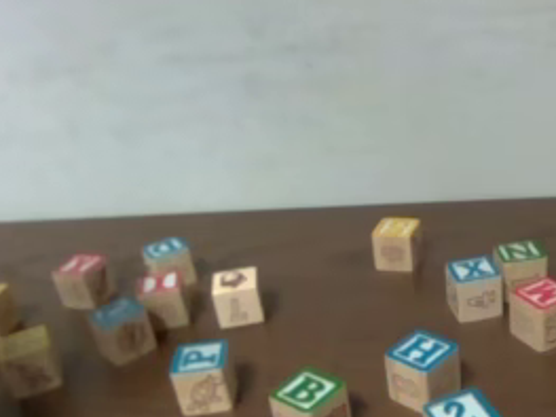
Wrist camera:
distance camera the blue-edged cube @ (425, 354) Around 14.3 inches.
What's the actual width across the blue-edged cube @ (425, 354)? Around 1.6 inches.
